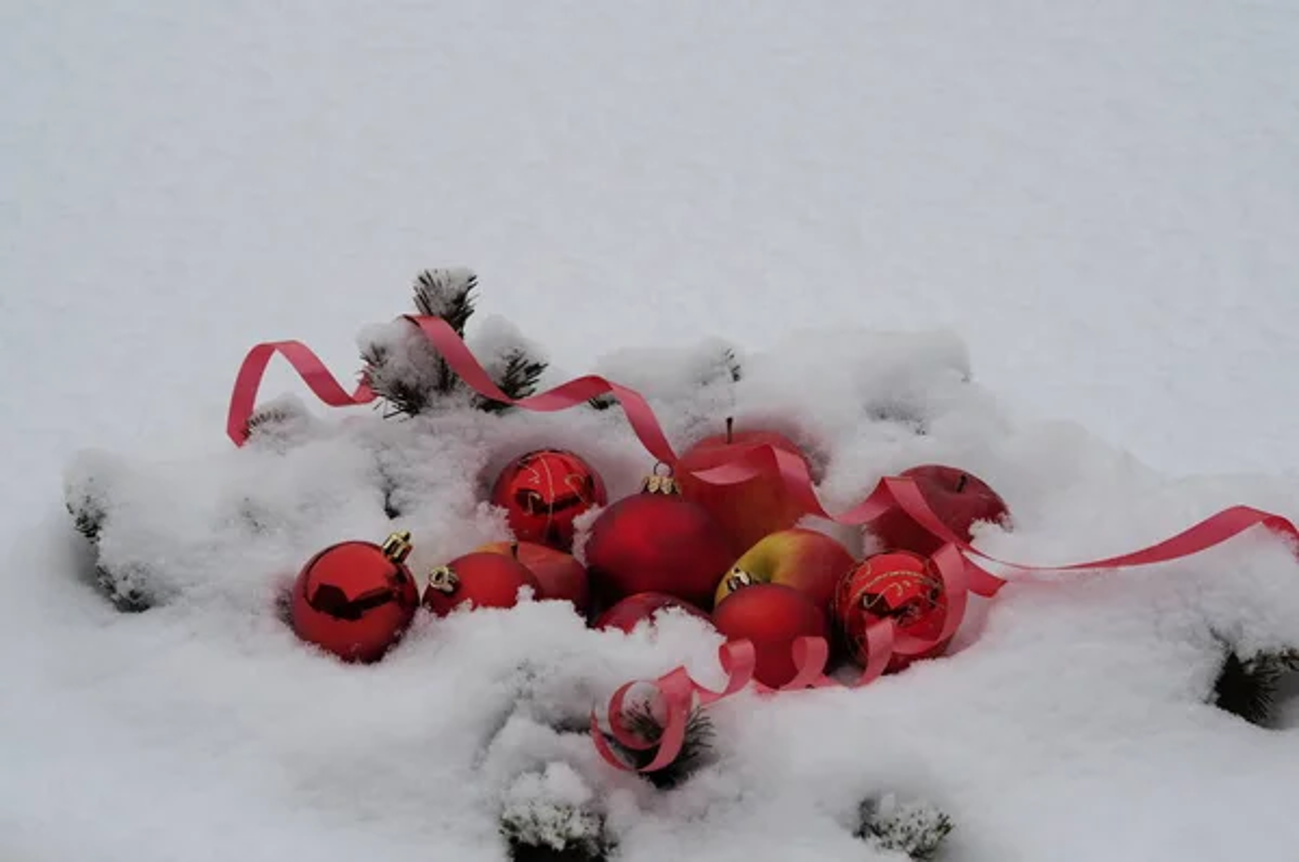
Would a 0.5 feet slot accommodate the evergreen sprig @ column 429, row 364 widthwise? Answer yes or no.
yes
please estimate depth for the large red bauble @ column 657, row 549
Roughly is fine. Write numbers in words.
four feet
